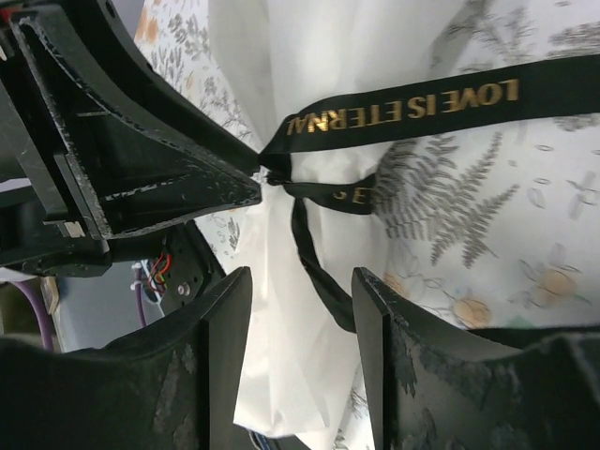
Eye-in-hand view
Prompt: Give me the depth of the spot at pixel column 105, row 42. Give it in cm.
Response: 17.8

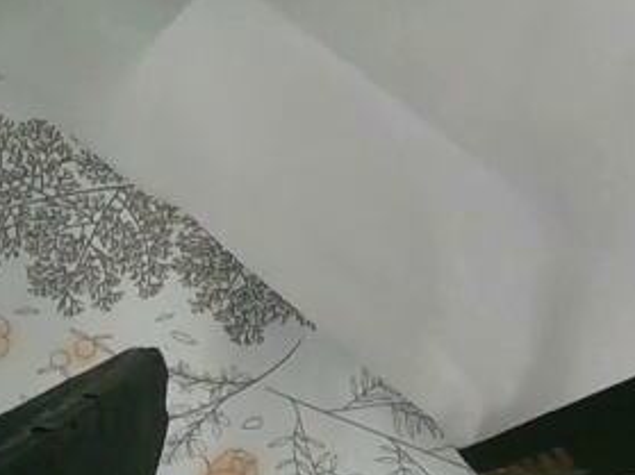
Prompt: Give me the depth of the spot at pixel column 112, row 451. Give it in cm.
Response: 12.8

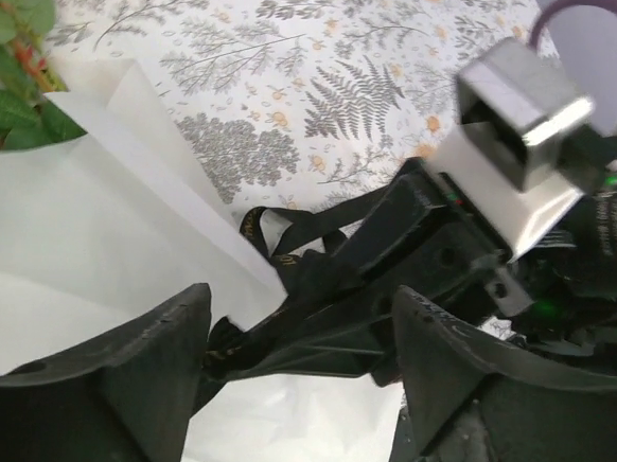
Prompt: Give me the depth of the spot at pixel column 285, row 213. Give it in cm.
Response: 40.6

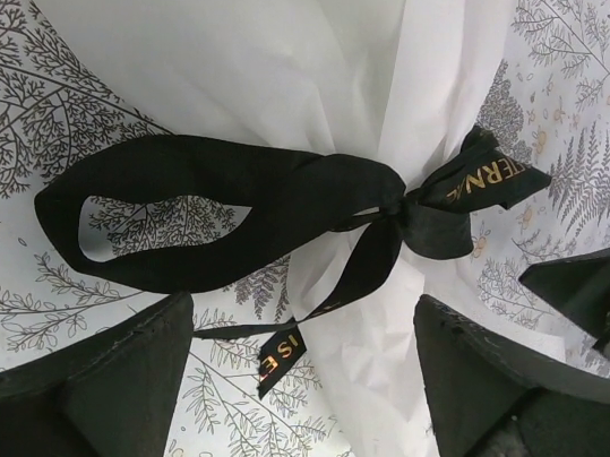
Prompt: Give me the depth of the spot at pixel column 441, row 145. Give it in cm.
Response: 18.5

